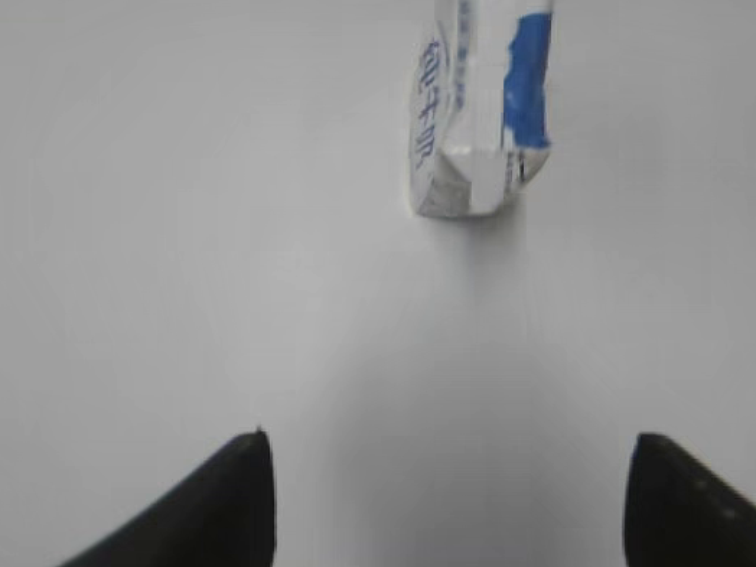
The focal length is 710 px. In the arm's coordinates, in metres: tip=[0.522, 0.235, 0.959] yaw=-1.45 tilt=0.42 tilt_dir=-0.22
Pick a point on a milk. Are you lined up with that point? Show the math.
Milk: at (478, 119)
Where the gripper would land: (383, 393)
Gap right in the picture ≈ 0.021 m
Gap up in the picture ≈ 0.088 m
Picture right, in the arm's axes = (cos(yaw), sin(yaw)) = (cos(-1.45), sin(-1.45)) = (0.121, -0.993)
Picture up, in the arm's axes = (-sin(yaw), cos(yaw)) = (0.993, 0.121)
Move = gap right × picture right + gap up × picture up = 0.021 × (0.121, -0.993) + 0.088 × (0.993, 0.121) = (0.090, -0.010) m
New position = tip + move = (0.522, 0.235) + (0.090, -0.010) = (0.612, 0.225) m
Length of the move = √(0.090² + (-0.010)²) = 0.091 m
Lined up (within 0.02 m)? 0.091 ≥ 0.02, so no
